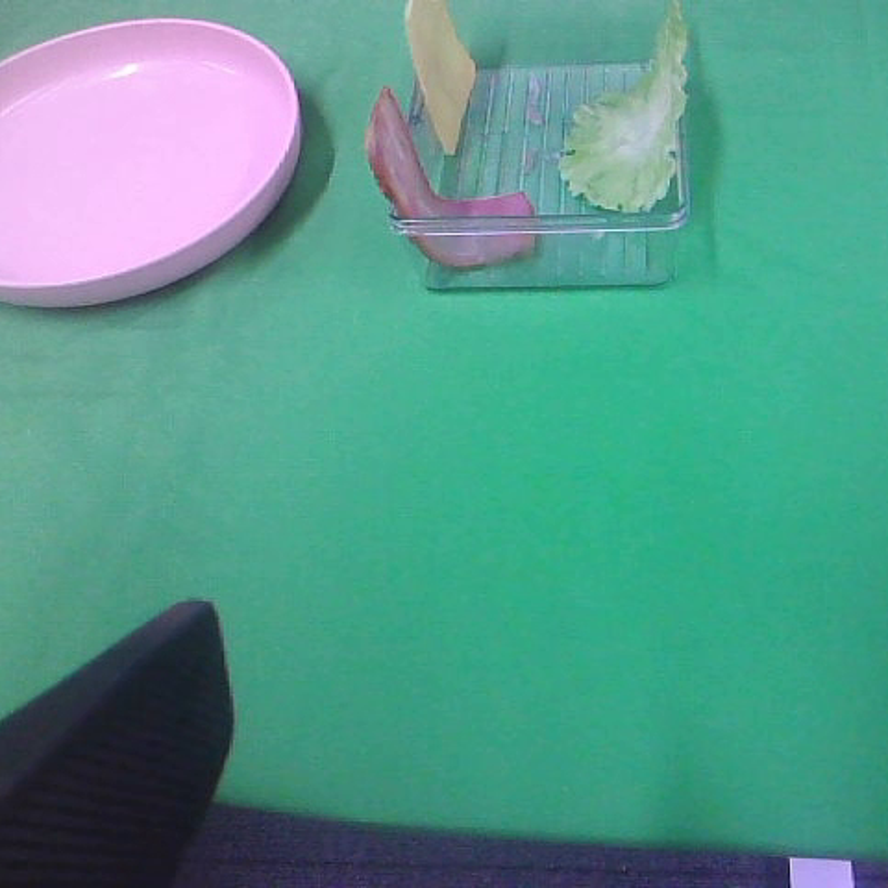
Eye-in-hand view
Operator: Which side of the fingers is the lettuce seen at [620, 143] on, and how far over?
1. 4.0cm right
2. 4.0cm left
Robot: 1
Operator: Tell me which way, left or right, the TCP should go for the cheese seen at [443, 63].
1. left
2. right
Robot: 1
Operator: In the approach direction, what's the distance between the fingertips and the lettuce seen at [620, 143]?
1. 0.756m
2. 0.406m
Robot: 2
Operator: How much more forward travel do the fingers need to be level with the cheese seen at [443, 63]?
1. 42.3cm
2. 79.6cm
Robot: 1
